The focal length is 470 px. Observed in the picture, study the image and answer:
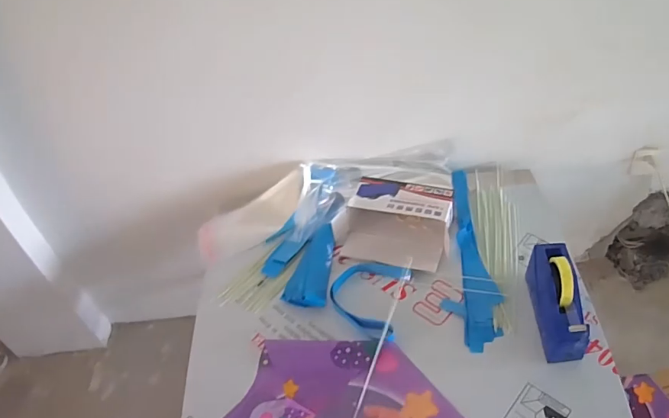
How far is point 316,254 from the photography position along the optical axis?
0.95 m

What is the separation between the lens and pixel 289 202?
1.05 metres

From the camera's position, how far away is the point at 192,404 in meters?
0.76

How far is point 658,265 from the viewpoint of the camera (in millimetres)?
1285

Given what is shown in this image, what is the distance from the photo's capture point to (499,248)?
0.91 metres

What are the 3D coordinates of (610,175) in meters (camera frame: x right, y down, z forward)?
(0.740, -0.111, 1.116)

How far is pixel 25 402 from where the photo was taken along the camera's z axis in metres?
1.26

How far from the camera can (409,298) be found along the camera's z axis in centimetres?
85.6

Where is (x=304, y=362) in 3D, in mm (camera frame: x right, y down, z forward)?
(-54, 263, 781)

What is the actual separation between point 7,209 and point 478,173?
122.1cm

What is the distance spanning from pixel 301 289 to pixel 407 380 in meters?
0.27

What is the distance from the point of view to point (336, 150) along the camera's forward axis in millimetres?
1066

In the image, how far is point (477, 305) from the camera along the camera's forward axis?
80.9 cm

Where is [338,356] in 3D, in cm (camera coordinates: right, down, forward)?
(0.6, 25.1, 77.6)

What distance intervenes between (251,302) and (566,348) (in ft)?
1.94
